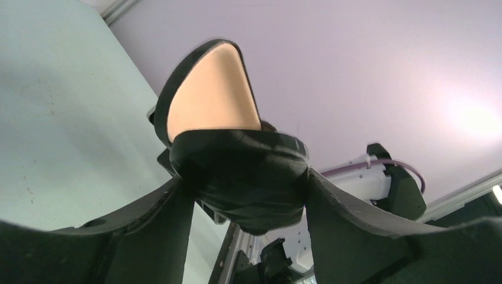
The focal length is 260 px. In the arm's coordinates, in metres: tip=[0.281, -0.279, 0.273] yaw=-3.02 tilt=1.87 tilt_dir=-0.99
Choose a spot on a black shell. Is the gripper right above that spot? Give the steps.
Black shell: pixel (243, 171)
Where the gripper would land: below the image
Gap right in the image ≈ -0.015 m
Gap up in the image ≈ -0.035 m, ignoring height (the point only appears above the landing spot because of the viewpoint)
Image right, in the arm's axes = (cos(yaw), sin(yaw)) = (cos(-3.02), sin(-3.02)) = (-0.993, -0.121)
Image up, in the arm's axes = (-sin(yaw), cos(yaw)) = (0.121, -0.993)
Move = gap right × image right + gap up × image up = -0.015 × (-0.993, -0.121) + (-0.035) × (0.121, -0.993) = (0.011, 0.037) m
Goal = tip + move = (0.281, -0.279) + (0.011, 0.037) = (0.292, -0.242) m
Distance to move = √(0.011² + 0.037²) = 0.039 m
Lined up (within 0.02 m)? 0.039 ≥ 0.02, so no
